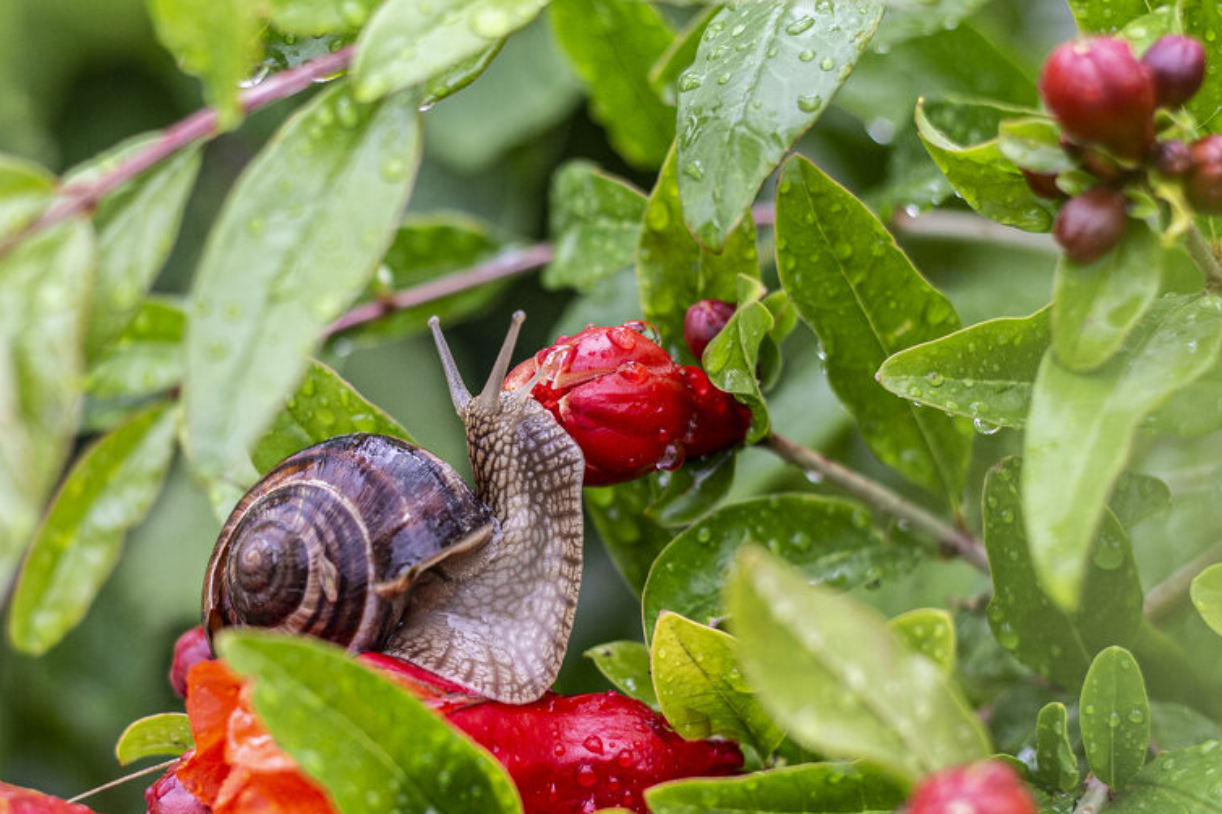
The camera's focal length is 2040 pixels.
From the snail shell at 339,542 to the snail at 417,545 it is 1.6 centimetres.
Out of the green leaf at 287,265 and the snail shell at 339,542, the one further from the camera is the snail shell.
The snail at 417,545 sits 22.5 centimetres from the camera.
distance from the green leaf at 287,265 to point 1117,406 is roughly 7.1 centimetres
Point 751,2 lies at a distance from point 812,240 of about 2.6 centimetres.
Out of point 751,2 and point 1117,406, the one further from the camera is point 751,2.
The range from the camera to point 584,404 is 21.6 centimetres.
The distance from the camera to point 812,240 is 21.2 centimetres.
